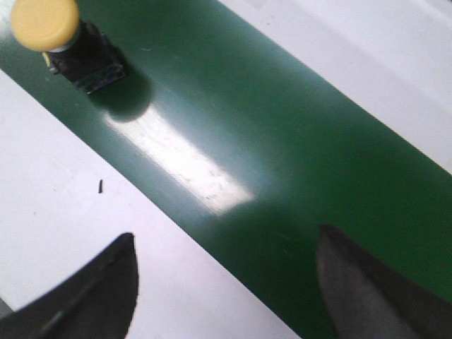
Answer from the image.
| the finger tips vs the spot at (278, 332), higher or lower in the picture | higher |
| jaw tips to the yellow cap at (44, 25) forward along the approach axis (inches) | 2.8 |
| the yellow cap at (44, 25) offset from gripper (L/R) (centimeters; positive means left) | +8.4 |
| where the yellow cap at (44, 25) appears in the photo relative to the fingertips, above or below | above |
